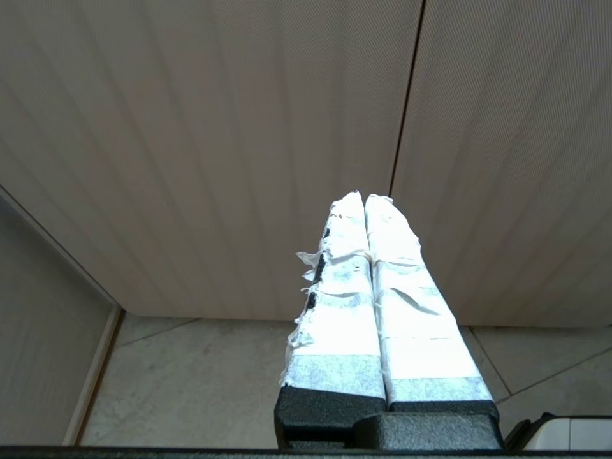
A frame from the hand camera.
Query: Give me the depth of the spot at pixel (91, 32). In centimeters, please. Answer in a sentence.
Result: From the viewpoint of this photo, the spot at pixel (91, 32) is 30.0 cm away.
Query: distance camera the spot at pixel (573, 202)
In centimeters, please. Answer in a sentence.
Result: The camera is separated from the spot at pixel (573, 202) by 41.5 cm.
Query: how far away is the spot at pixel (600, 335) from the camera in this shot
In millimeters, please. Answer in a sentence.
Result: From the lens, the spot at pixel (600, 335) is about 708 mm away.
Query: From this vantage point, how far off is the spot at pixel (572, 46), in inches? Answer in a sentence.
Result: From the lens, the spot at pixel (572, 46) is about 11.0 in away.
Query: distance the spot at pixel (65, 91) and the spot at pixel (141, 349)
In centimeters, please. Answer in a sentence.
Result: Going straight from the spot at pixel (65, 91) to the spot at pixel (141, 349) covers 51.9 cm.
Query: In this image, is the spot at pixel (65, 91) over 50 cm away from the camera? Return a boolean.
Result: False
